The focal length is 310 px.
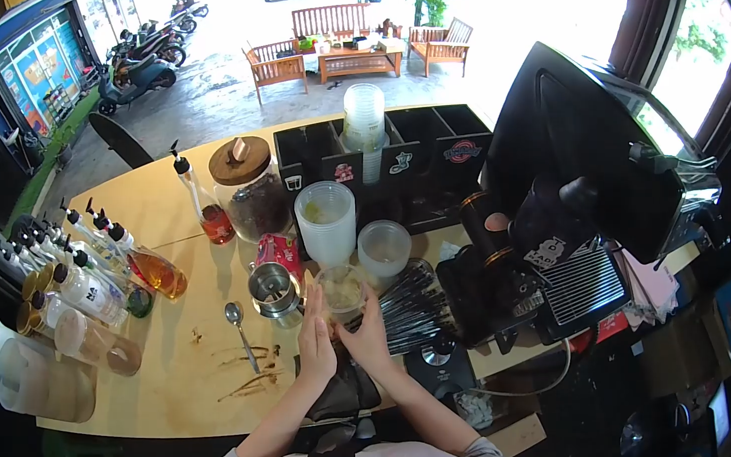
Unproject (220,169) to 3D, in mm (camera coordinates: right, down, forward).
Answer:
(-267, -116, 520)

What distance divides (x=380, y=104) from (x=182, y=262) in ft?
1.87

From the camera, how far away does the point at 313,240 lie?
508 mm

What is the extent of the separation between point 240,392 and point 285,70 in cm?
354.2

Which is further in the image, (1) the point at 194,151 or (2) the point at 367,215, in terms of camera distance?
(1) the point at 194,151

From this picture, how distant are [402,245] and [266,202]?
30.9 centimetres

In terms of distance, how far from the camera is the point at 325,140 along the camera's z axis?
60.7 centimetres

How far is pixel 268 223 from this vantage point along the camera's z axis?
64.3cm

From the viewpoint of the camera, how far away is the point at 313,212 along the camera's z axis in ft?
1.71

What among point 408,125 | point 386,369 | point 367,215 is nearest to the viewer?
point 386,369

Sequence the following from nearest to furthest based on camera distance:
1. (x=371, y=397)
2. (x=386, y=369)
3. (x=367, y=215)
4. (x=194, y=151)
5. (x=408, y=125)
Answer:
(x=386, y=369) < (x=371, y=397) < (x=408, y=125) < (x=367, y=215) < (x=194, y=151)

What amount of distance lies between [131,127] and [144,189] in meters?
4.06

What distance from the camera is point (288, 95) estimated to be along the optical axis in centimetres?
348.4

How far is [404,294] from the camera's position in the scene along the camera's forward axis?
58.9 cm

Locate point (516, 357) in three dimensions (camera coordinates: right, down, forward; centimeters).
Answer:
(31.2, 25.3, 52.9)

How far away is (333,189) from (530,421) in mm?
1256

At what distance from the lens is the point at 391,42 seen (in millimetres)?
3221

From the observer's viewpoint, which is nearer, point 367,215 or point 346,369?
point 346,369

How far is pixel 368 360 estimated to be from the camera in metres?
0.44

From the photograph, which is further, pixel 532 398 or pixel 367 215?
pixel 532 398

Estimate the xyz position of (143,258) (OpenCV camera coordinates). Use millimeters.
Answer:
(-441, 46, 492)

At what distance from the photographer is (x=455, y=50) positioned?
3646mm

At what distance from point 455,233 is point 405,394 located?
0.39 metres
